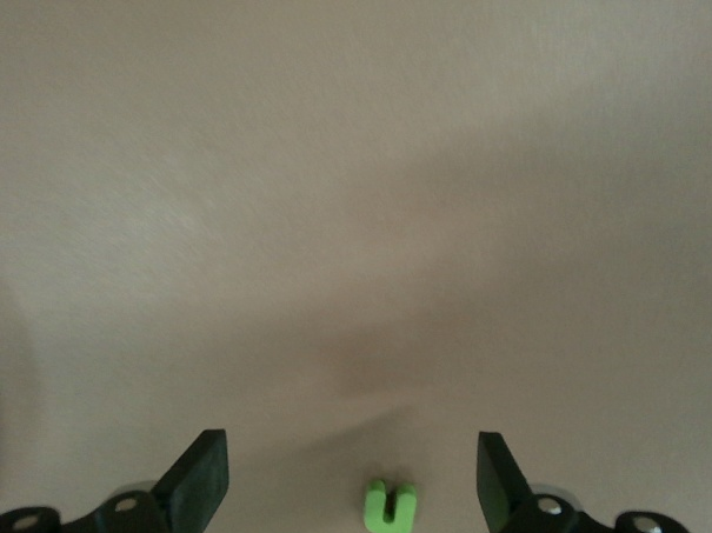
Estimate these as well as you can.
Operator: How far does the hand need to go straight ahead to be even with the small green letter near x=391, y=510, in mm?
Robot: 48
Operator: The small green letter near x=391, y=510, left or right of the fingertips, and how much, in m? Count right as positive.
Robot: +0.015
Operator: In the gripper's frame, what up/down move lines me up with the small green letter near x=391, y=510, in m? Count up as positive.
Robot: -0.048
